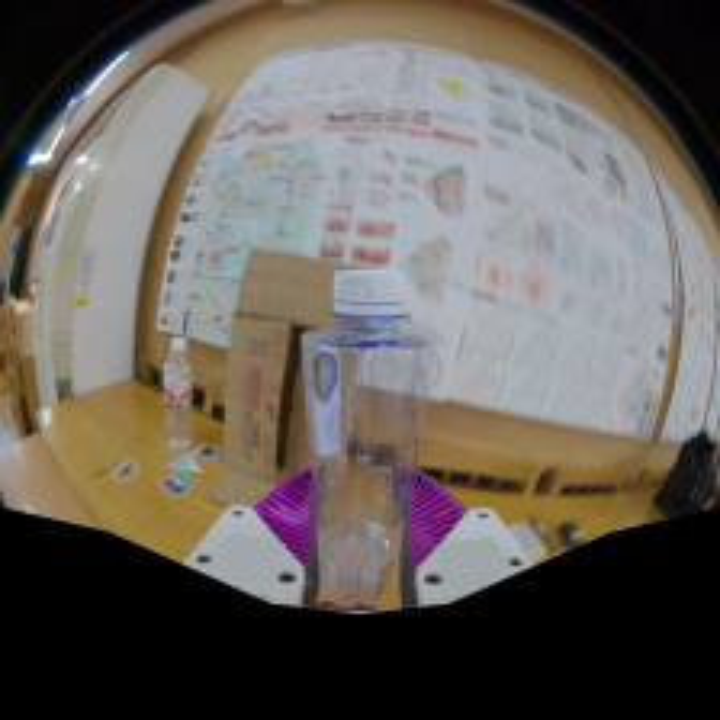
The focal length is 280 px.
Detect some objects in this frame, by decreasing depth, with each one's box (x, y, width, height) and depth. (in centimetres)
small sticker card: [193, 444, 29, 16], 50.0 cm
small sticker card: [170, 453, 32, 19], 44.1 cm
small sticker card: [158, 472, 38, 26], 36.7 cm

